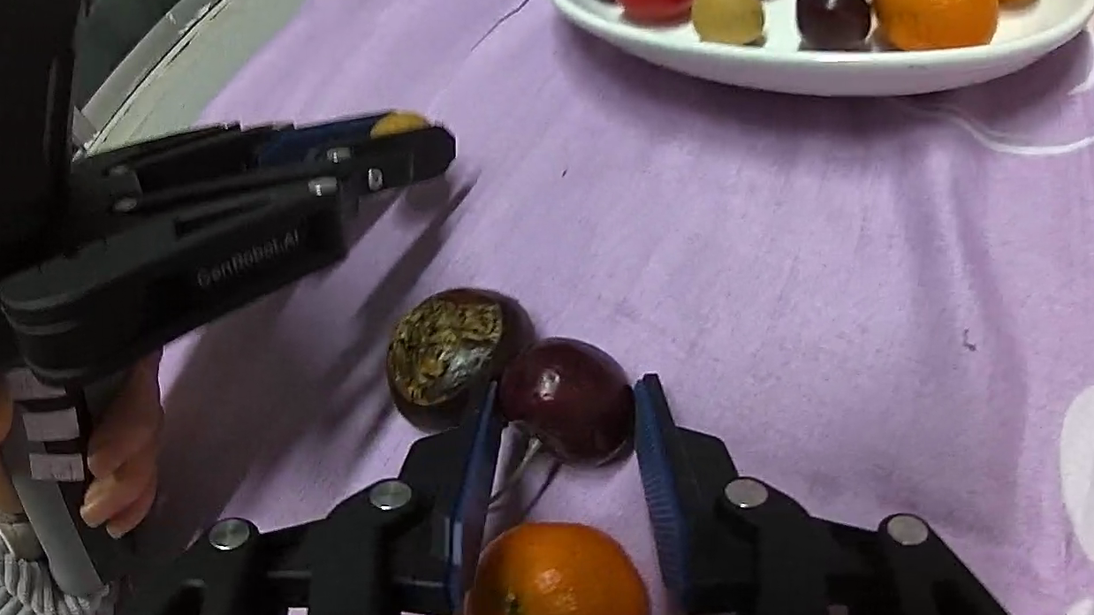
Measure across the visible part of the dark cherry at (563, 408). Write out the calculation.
Physical size ≈ 2.4 cm
Edges: (539, 440), (606, 354)
Size in the image = sqrt((606 - 539)^2 + (440 - 354)^2) = 109 px
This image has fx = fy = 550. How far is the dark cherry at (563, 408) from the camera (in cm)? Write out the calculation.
Distance = focal length * physical size / size in the image = 550 * 2.4 / 109 = 12.1 cm
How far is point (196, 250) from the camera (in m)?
0.086
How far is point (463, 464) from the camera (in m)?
0.087
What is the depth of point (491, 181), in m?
0.197
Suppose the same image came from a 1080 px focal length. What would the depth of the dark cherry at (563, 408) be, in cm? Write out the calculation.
Distance = focal length * physical size / size in the image = 1080 * 2.4 / 109 = 23.8 cm
